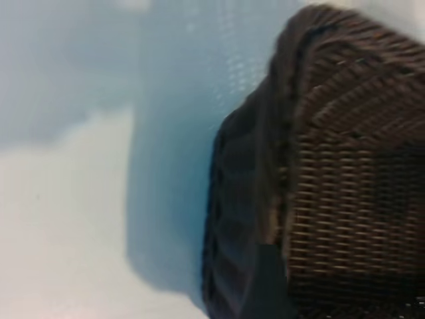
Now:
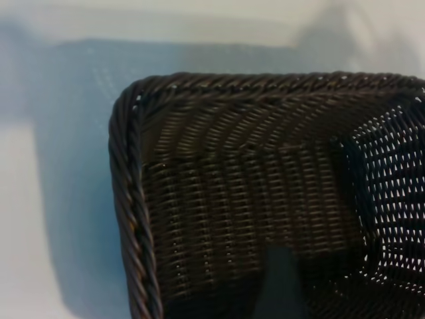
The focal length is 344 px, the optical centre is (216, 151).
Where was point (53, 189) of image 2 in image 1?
[141, 121]
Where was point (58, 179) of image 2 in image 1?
[148, 110]
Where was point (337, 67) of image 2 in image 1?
out of view
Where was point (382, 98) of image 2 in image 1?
out of view
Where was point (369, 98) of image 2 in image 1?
out of view
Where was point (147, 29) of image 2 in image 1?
out of view
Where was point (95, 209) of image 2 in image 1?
[178, 158]
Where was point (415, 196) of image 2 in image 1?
out of view
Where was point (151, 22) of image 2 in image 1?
out of view
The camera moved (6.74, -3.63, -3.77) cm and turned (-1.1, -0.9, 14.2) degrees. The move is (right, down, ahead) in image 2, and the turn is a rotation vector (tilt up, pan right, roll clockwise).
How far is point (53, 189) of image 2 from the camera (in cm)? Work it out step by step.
Same point in image 1: (141, 121)
Lens distortion: small
Corrected for the turn = (141, 121) rotated by (1.1, 0.9, -14.2) degrees = (141, 133)
Parallax in x = 141 − 53 = 88 px
Pixels from centre = 141 − 216 = -75 px
Depth = (focal length × move right − pixels from centre × move ahead) / parallax = (344 × 6.74 − (-75) × (-3.77)) / 88 = (2318.56 − 282.75) / 88 = 2035.81 / 88 = 23.1 cm
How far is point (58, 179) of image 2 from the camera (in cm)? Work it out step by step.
Same point in image 1: (148, 110)
Lens distortion: small
Corrected for the turn = (148, 110) rotated by (1.1, 0.9, -14.2) degrees = (145, 121)
Parallax in x = 145 − 58 = 87 px
Pixels from centre = 145 − 216 = -71 px
Depth = (focal length × move right − pixels from centre × move ahead) / parallax = (344 × 6.74 − (-71) × (-3.77)) / 87 = (2318.56 − 267.67) / 87 = 2050.89 / 87 = 23.6 cm
